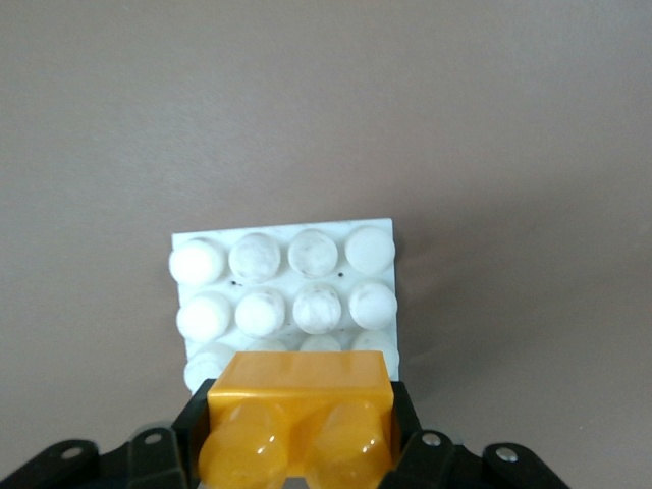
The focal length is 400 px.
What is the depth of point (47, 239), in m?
0.228
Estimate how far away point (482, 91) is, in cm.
23.6
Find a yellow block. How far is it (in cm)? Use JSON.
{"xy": [307, 415], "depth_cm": 13.2}
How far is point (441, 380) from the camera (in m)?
0.259
